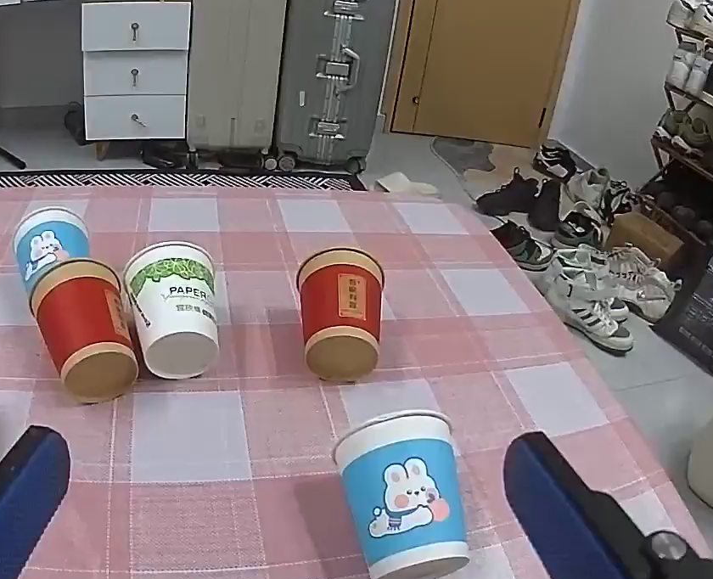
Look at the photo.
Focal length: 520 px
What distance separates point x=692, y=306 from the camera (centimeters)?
About 134.5 cm.

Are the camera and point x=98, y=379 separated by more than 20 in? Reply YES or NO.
NO.

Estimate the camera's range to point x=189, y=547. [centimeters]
About 25.7 cm.

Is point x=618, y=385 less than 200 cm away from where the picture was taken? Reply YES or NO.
YES.

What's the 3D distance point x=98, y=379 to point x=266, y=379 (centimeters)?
About 12.4 cm.

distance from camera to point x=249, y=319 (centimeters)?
About 43.0 cm.

